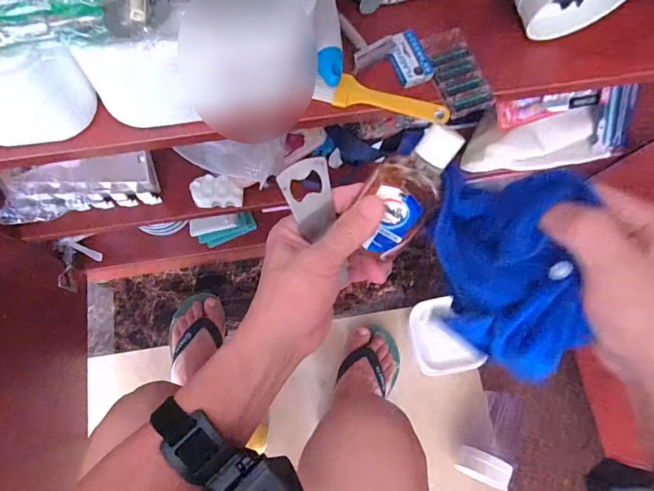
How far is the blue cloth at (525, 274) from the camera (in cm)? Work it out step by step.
Endpoints: (532, 174), (530, 383)
Real span: about 13.4 cm
Apparent span = sqrt((532 - 530)^2 + (383 - 174)^2) = 209 px
Focal length: about 420 px
Distance = focal length * real span / apparent span = 420 * 13.4 / 209 = 26.9 cm
